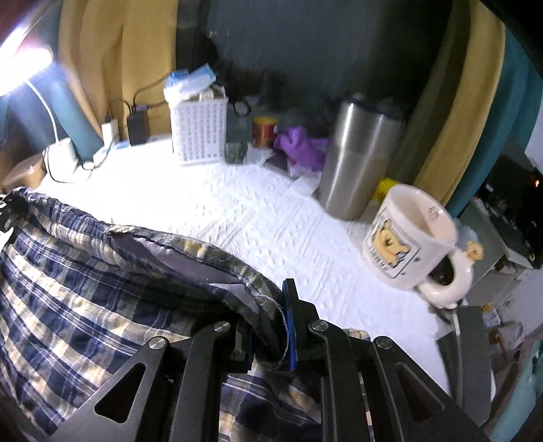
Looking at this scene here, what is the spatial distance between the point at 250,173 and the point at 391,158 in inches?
8.30

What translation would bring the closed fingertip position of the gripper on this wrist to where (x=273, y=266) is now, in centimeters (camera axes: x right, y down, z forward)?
(0.3, -0.4, 7.6)

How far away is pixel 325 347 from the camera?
0.06 meters

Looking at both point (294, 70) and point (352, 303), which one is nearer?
point (352, 303)

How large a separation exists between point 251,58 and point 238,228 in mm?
348

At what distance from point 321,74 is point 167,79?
306 millimetres

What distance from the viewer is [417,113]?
360mm

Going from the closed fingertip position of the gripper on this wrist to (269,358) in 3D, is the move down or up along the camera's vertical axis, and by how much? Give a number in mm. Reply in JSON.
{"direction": "down", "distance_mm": 20}

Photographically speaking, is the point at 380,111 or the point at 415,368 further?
the point at 380,111

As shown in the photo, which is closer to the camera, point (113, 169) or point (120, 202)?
point (120, 202)

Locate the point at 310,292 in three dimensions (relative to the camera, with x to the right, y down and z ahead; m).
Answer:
(0.038, 0.055, 0.187)

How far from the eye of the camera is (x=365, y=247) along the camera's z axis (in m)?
0.22

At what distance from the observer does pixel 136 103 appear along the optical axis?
289 millimetres

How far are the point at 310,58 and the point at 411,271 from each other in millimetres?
429

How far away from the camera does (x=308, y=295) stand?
185mm

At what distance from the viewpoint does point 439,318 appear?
166 millimetres

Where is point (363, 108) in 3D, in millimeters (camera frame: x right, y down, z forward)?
(96, -127, 169)

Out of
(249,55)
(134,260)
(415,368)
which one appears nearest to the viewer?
(415,368)

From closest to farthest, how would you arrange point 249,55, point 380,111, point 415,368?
point 415,368 < point 380,111 < point 249,55

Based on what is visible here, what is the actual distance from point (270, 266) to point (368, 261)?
0.358ft

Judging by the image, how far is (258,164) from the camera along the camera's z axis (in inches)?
13.60

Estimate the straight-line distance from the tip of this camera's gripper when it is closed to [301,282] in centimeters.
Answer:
7.3

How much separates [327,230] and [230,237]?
0.12 metres

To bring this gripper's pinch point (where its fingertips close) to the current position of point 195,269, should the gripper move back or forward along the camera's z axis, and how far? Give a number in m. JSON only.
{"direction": "back", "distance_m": 0.029}

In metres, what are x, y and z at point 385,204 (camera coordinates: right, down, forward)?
(0.118, -0.030, 0.189)

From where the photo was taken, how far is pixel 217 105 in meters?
0.27

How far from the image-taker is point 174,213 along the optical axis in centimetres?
24.5
